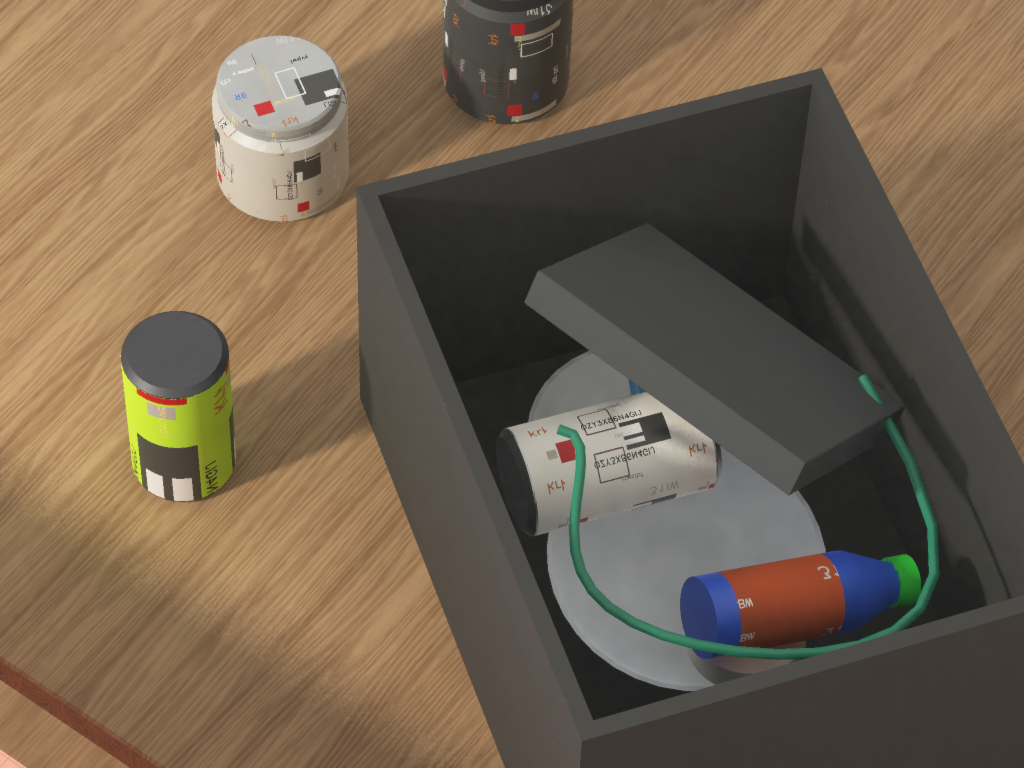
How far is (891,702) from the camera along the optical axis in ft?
6.82

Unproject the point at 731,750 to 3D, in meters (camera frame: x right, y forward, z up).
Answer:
(0.122, 2.059, -0.204)

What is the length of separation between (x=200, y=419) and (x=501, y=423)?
214 mm

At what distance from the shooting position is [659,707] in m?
2.00

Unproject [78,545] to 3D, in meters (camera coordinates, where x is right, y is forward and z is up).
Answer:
(-0.272, 2.316, -0.101)

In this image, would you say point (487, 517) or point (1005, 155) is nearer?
point (487, 517)

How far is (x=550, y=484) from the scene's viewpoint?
2156 millimetres

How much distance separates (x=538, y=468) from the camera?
2155 mm

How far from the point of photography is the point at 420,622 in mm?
2289

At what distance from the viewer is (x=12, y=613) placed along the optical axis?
2.29 metres

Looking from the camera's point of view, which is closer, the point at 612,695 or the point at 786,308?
the point at 612,695

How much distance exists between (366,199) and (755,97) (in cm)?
25.0

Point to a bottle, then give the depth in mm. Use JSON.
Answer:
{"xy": [795, 599], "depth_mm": 2132}

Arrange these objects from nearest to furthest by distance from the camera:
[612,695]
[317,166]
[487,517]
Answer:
[487,517] < [612,695] < [317,166]

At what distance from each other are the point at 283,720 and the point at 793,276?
0.45 m

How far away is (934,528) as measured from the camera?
2147 mm

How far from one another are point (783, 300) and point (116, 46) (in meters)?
0.50

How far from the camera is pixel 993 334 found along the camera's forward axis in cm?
242.7
